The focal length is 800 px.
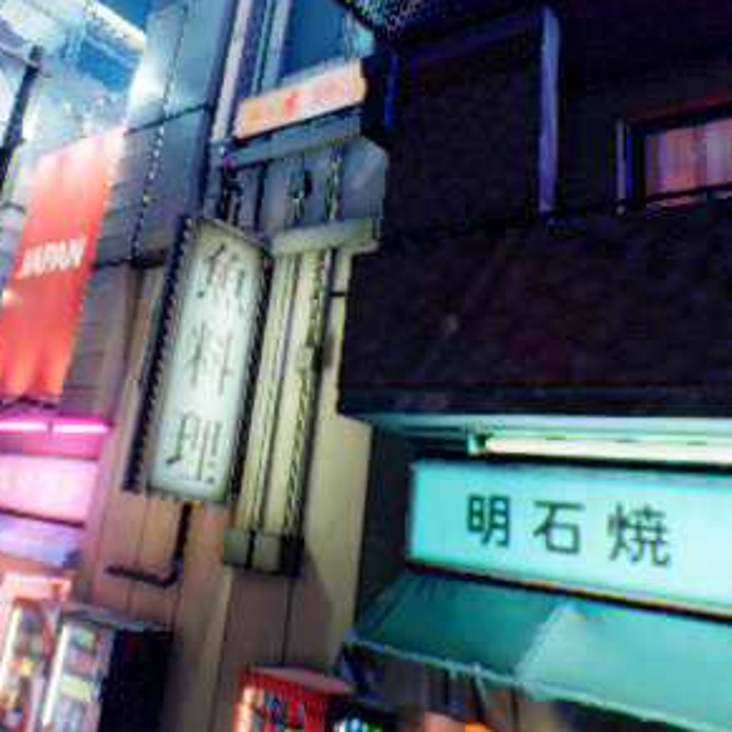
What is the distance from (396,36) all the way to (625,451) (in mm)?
3600

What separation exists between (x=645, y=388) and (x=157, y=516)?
7.99 meters

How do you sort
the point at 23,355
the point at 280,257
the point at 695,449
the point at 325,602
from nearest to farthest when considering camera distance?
the point at 695,449, the point at 325,602, the point at 280,257, the point at 23,355

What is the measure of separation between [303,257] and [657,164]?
511 centimetres

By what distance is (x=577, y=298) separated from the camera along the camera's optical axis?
16.7ft

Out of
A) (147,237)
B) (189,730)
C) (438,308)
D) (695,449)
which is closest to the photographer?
(695,449)

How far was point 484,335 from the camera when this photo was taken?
17.8 ft

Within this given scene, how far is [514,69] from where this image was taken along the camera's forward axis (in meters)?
5.90

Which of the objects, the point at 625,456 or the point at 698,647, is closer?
the point at 698,647

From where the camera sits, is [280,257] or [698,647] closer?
[698,647]

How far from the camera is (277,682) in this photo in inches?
324

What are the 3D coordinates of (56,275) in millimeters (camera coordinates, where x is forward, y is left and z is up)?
(13982, 5630, 1648)

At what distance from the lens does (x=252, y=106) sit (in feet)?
38.3

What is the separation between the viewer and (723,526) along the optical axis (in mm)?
5385

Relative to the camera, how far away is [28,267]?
1468 centimetres

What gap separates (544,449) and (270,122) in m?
7.53

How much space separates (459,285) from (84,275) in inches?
378

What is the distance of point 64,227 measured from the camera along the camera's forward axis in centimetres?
1428

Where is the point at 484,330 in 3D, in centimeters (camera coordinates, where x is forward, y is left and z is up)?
(543, -74, 27)

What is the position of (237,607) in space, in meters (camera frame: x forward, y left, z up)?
(9.99, 1.57, -2.74)

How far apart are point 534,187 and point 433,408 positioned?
5.43 ft

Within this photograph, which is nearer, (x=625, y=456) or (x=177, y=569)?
(x=625, y=456)

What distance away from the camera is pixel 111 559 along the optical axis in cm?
1152
